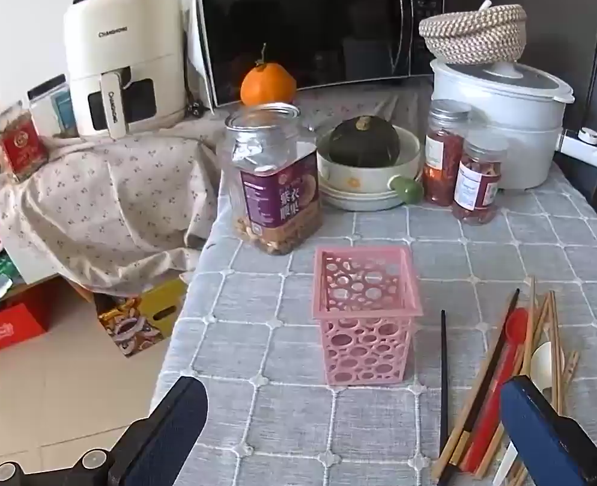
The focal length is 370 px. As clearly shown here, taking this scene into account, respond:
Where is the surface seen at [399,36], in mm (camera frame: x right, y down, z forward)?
(176, -399, 607)

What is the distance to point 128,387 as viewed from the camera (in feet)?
2.26

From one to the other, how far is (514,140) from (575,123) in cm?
26.3

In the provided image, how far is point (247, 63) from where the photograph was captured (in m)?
0.57

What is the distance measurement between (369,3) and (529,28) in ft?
1.15

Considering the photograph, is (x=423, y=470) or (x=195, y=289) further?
(x=195, y=289)

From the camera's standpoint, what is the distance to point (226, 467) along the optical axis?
0.26 metres

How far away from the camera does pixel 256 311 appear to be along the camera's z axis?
392 millimetres

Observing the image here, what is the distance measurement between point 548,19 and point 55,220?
1.03m

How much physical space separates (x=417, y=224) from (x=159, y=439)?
452 millimetres

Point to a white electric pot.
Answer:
[505, 123]

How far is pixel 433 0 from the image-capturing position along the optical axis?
0.57m

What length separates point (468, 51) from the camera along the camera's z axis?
1.461ft

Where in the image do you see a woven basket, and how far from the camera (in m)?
(475, 32), 0.429 m

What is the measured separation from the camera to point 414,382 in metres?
0.30

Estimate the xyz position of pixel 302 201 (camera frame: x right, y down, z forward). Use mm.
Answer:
(4, -51, 449)

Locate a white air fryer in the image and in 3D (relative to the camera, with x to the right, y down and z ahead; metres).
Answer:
(122,56), at (-0.319, -0.328, 0.538)

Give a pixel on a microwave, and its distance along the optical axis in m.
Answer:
(318, 26), 0.566 m

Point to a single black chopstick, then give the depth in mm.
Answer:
(444, 401), 277 mm

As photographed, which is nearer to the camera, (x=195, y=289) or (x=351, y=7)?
(x=195, y=289)

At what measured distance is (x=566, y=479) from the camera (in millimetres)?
52

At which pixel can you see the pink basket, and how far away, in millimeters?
[367, 321], 255 millimeters

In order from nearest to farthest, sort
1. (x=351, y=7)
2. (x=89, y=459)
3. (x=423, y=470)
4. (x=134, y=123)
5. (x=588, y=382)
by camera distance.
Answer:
(x=89, y=459), (x=423, y=470), (x=588, y=382), (x=351, y=7), (x=134, y=123)
